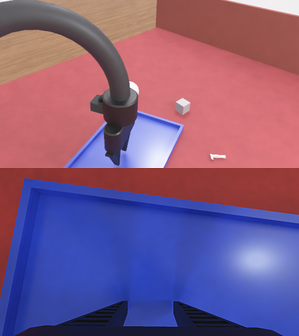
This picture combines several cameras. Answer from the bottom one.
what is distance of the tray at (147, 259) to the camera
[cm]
About 15.0 centimetres.
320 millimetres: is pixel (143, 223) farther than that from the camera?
No.
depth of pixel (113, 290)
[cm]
About 14.8 centimetres.
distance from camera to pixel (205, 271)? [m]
About 0.150 metres.
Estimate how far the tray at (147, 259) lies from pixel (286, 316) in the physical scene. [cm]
About 14.5 centimetres.
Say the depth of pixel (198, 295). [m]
About 0.148 metres.
